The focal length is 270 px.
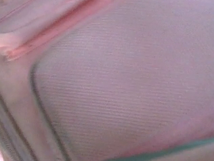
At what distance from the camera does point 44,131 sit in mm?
167

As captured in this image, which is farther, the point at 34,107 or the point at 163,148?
the point at 34,107

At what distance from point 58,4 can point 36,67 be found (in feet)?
0.19

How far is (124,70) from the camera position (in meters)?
0.17

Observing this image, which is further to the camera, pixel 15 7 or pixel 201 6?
pixel 15 7

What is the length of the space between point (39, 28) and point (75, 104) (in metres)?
0.07

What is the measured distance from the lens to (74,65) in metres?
0.18

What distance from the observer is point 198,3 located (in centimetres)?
19.1

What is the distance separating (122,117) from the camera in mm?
162

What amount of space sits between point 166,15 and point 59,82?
86 millimetres

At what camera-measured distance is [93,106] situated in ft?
0.55

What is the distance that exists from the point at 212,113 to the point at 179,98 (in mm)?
19

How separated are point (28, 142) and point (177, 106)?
9.8cm

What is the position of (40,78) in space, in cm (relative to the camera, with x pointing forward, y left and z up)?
(17.8, 4.5, 0.1)

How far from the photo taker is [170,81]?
0.546ft

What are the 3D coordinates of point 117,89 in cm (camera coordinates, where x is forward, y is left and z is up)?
(16.9, -0.6, -0.6)

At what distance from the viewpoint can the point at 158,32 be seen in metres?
0.18

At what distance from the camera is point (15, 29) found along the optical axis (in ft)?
0.67

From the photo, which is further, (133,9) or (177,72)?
(133,9)

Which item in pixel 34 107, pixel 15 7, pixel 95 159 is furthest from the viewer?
pixel 15 7

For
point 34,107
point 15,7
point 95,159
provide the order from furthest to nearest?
point 15,7 → point 34,107 → point 95,159

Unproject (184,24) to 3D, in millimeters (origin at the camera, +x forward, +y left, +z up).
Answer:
(184, -50, 36)
